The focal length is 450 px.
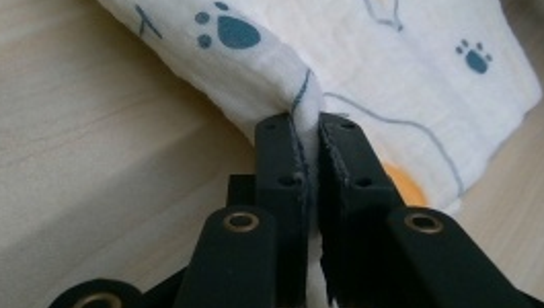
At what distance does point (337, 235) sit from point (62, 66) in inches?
3.44

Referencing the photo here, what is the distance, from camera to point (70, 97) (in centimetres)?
11.7

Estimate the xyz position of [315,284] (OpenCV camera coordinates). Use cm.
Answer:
(0.9, 2.8, 10.0)

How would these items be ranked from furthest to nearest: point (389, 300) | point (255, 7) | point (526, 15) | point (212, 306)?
point (526, 15)
point (255, 7)
point (389, 300)
point (212, 306)

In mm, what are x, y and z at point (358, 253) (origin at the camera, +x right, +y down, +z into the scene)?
(15, 17, 79)

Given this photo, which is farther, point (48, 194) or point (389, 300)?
point (48, 194)

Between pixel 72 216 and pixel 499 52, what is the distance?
0.171m

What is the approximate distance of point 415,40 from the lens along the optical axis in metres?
0.162

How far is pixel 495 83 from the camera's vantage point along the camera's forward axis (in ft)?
0.585

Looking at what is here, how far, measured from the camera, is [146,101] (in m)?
0.125

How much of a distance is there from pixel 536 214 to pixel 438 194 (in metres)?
0.064

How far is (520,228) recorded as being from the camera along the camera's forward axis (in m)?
0.168

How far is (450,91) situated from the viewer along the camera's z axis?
0.163 metres

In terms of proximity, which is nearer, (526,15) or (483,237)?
(483,237)

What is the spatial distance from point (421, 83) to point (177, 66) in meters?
0.091

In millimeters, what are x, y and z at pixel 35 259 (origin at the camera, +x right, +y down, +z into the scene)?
(-53, 24, 100)

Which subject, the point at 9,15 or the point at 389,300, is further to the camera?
the point at 9,15

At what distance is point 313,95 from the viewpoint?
0.102 metres

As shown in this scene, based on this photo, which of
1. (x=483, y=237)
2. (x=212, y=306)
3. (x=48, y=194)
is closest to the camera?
(x=212, y=306)

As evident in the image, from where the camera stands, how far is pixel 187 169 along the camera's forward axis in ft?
0.403

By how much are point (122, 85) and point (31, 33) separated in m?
0.028

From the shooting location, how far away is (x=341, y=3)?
0.144 meters

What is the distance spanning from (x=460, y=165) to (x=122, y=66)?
0.372ft
